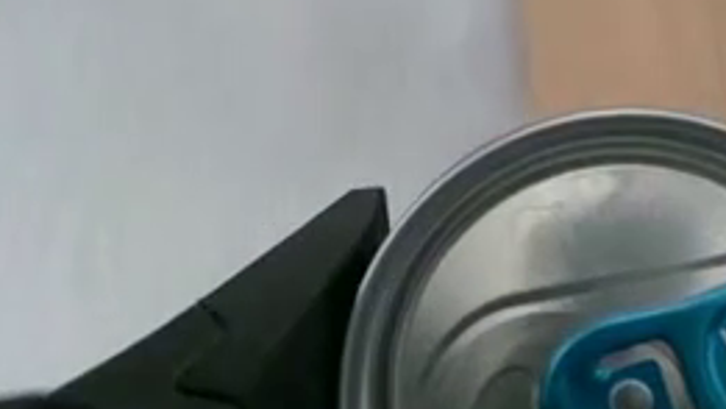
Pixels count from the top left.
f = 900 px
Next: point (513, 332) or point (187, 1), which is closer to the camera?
point (513, 332)
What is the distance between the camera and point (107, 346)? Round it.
approximately 12in
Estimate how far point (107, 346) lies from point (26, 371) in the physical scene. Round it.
approximately 1in
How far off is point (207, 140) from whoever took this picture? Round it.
approximately 12in
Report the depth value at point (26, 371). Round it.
approximately 12in
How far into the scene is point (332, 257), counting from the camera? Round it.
approximately 4in
